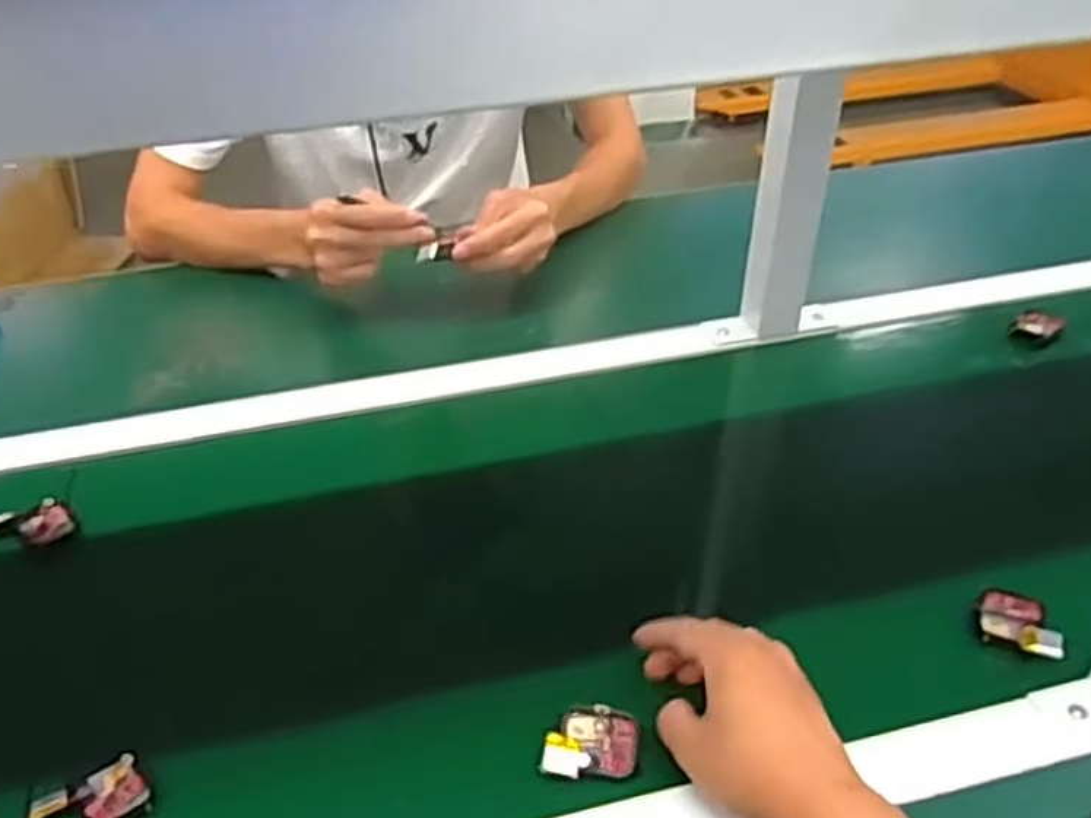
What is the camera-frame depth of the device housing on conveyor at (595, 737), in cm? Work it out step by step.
Edges: (542, 740), (639, 740)
Actual size parallel to the image plane ≈ 5.3 cm
Size in the image = 639 - 542 = 97 px
Focal length ≈ 970 px
Depth = focal length * actual size / size in the image = 970 * 5.3 / 97 = 53.0 cm
